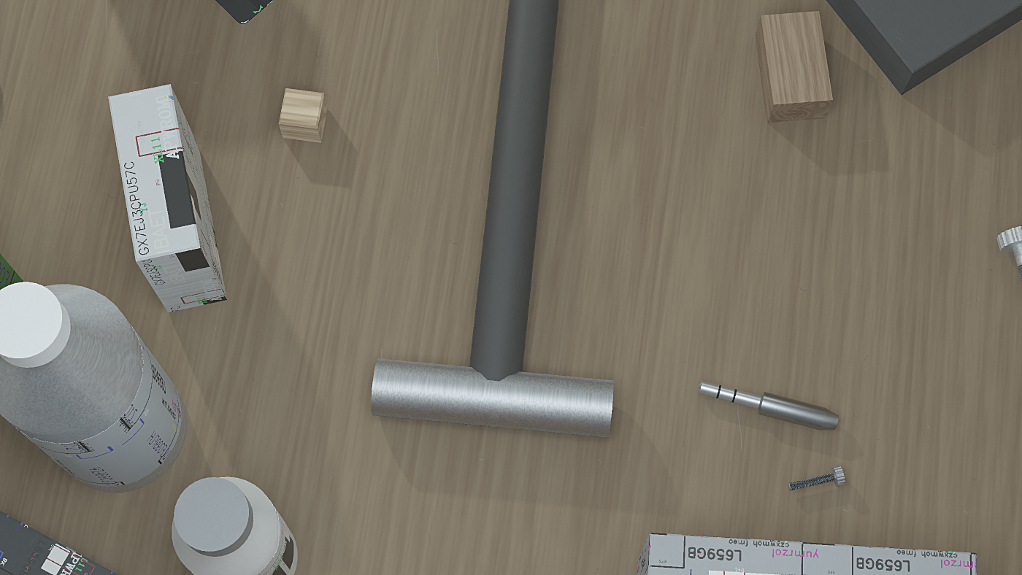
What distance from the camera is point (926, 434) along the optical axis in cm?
81.1

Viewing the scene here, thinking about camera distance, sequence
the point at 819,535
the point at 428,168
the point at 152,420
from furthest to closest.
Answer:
the point at 428,168 > the point at 819,535 > the point at 152,420

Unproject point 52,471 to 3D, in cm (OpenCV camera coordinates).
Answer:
(-21.3, 8.6, 80.5)

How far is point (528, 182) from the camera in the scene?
825 mm

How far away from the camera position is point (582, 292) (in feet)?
2.731

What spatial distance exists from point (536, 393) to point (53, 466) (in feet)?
0.748

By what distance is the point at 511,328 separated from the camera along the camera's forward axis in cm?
80.2

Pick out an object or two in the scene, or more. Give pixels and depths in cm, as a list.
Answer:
- plug (775, 406): 80.4 cm
- hammer (505, 274): 80.8 cm

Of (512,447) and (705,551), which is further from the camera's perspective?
(512,447)

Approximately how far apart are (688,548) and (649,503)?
83mm

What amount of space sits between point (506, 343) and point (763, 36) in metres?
0.203

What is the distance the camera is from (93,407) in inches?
27.01

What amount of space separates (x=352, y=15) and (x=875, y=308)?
0.300m

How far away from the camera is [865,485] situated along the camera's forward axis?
80.3cm

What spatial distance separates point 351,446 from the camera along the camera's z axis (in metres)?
0.809

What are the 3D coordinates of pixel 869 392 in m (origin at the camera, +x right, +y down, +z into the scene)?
(0.170, 0.049, 0.817)

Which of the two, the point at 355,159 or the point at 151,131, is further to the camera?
the point at 355,159

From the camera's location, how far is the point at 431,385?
791mm
